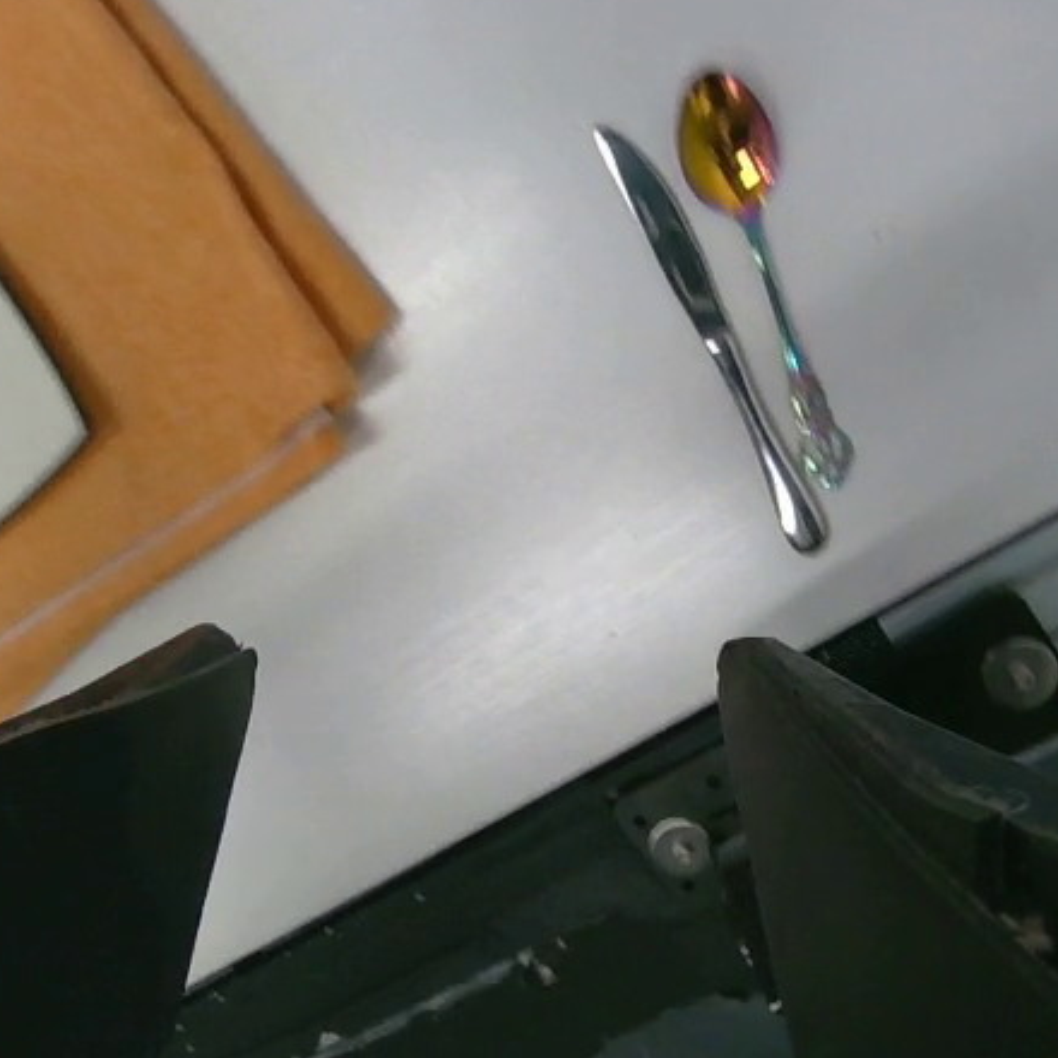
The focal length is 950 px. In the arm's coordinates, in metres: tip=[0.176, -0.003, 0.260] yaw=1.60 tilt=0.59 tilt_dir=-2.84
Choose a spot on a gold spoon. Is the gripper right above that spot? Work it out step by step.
Gold spoon: pixel (729, 162)
Where the gripper would land: (597, 395)
Gap right in the picture ≈ 0.046 m
Gap up in the picture ≈ 0.089 m
Picture right, in the arm's axes = (cos(yaw), sin(yaw)) = (cos(1.60), sin(1.60)) = (-0.029, 1.000)
Picture up, in the arm's axes = (-sin(yaw), cos(yaw)) = (-1.000, -0.029)
Move = gap right * picture right + gap up * picture up = 0.046 * (-0.029, 1.000) + 0.089 * (-1.000, -0.029) = (-0.090, 0.043) m
New position = tip + move = (0.176, -0.003) + (-0.090, 0.043) = (0.086, 0.040) m
Distance to move = sqrt((-0.090)^2 + 0.043^2) = 0.100 m
Lined up (within 0.02 m)? 0.100 >= 0.02, so no
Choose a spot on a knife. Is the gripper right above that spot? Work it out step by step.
Knife: pixel (638, 181)
Where the gripper would land: (597, 395)
Gap right in the picture ≈ 0.012 m
Gap up in the picture ≈ 0.083 m
Picture right, in the arm's axes = (cos(yaw), sin(yaw)) = (cos(1.60), sin(1.60)) = (-0.029, 1.000)
Picture up, in the arm's axes = (-sin(yaw), cos(yaw)) = (-1.000, -0.029)
Move = gap right * picture right + gap up * picture up = 0.012 * (-0.029, 1.000) + 0.083 * (-1.000, -0.029) = (-0.083, 0.010) m
New position = tip + move = (0.176, -0.003) + (-0.083, 0.010) = (0.093, 0.007) m
Distance to move = sqrt((-0.083)^2 + 0.010^2) = 0.084 m
Lined up (within 0.02 m)? 0.084 >= 0.02, so no
